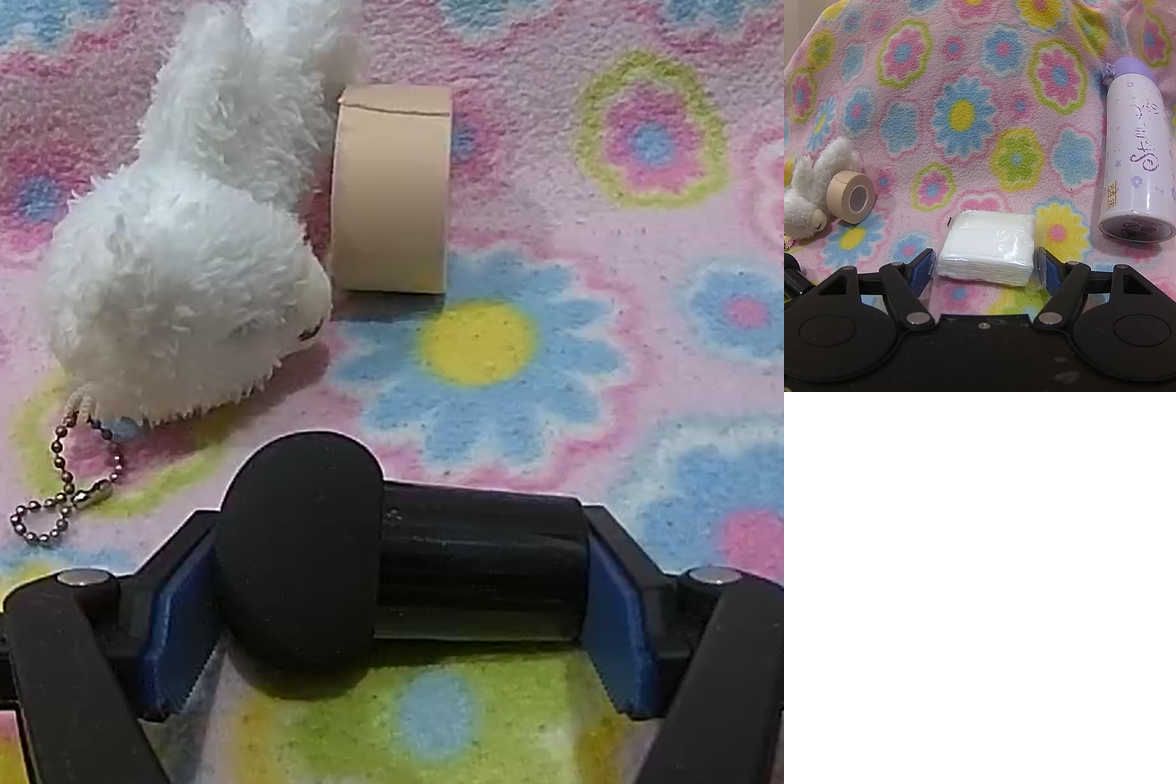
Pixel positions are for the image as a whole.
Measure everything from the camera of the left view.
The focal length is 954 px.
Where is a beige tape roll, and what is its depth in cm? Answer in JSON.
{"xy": [393, 209], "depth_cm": 20.1}
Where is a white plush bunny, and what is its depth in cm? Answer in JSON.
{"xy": [195, 260], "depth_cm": 16.4}
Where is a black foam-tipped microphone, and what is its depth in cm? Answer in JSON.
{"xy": [303, 567], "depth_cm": 12.7}
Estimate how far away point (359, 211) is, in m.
0.20
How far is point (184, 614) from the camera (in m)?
0.12
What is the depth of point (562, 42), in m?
0.26
